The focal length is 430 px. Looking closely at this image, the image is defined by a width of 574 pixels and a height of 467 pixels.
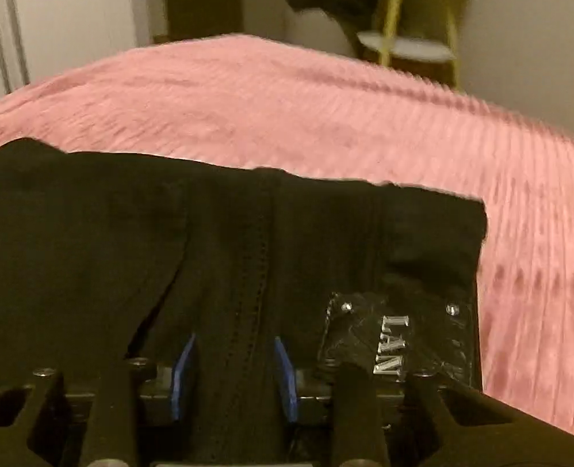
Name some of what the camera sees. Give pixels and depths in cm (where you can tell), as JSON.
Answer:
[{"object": "pink ribbed bedspread", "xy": [344, 114], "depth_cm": 38.5}, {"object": "black pants", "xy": [68, 258], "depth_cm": 18.3}, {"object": "yellow side table", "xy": [408, 5]}]

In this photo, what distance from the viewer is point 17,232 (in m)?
0.194

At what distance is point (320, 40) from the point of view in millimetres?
1693

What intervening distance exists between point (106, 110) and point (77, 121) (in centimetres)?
3.1

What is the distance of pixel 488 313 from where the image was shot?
205 mm

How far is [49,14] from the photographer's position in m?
1.069

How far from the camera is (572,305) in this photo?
20.8cm

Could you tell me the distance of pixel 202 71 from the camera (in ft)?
1.609

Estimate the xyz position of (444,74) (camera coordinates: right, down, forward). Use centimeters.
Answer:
(68.4, -67.1, 165.4)

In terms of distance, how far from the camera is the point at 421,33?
165.9 centimetres

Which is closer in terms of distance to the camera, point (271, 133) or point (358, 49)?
point (271, 133)

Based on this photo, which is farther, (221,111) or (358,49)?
(358,49)

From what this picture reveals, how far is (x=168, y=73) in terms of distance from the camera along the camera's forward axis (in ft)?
1.606

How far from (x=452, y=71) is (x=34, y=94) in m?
1.625

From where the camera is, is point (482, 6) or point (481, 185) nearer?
point (481, 185)

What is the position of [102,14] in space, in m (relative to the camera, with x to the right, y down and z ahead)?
(-0.596, -0.745, 1.207)

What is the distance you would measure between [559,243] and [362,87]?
10.77 inches

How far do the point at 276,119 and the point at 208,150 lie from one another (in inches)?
3.12
